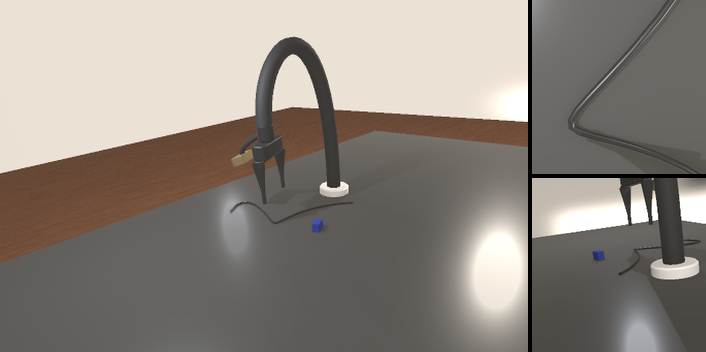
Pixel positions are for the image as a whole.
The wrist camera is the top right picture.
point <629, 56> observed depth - 15.5 cm.
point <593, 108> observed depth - 17.3 cm.
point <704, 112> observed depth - 18.3 cm.
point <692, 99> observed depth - 17.8 cm.
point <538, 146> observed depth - 18.0 cm.
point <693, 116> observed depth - 18.3 cm.
